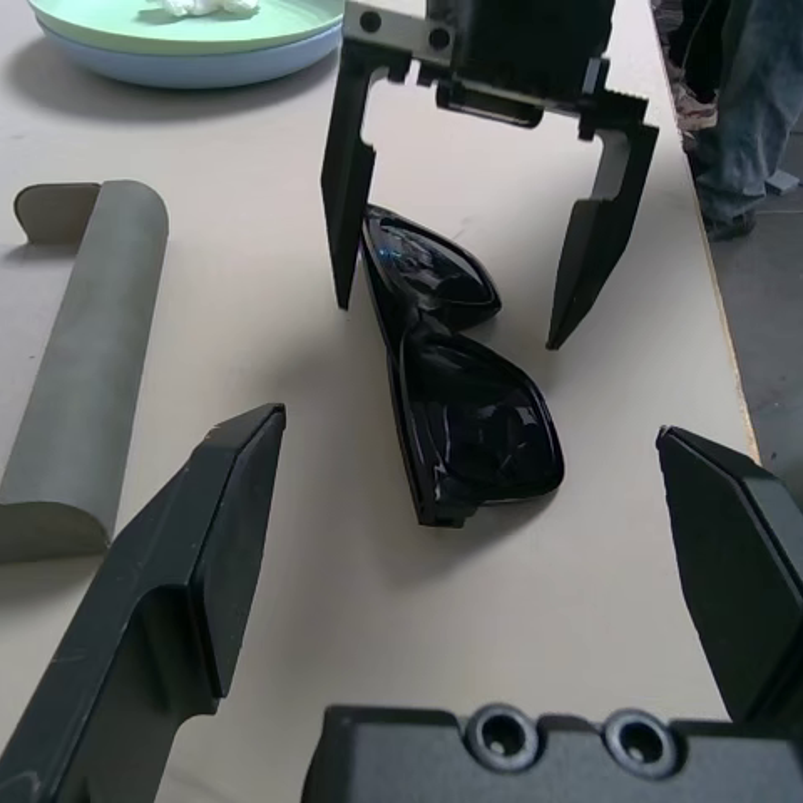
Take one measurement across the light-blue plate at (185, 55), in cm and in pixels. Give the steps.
Actual size: about 14.9 cm
Opposite edges: (67, 56), (327, 54)
Size in pixels = sqrt((327 - 67)^2 + (56 - 54)^2) = 260 px
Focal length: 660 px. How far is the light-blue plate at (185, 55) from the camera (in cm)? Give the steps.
Depth = focal length * actual size / size in pixels = 660 * 14.9 / 260 = 37.8 cm
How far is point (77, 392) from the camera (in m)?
0.187
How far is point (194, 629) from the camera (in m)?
0.083
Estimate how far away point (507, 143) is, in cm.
36.5
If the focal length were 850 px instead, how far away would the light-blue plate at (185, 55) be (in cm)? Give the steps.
Depth = focal length * actual size / size in pixels = 850 * 14.9 / 260 = 48.7 cm
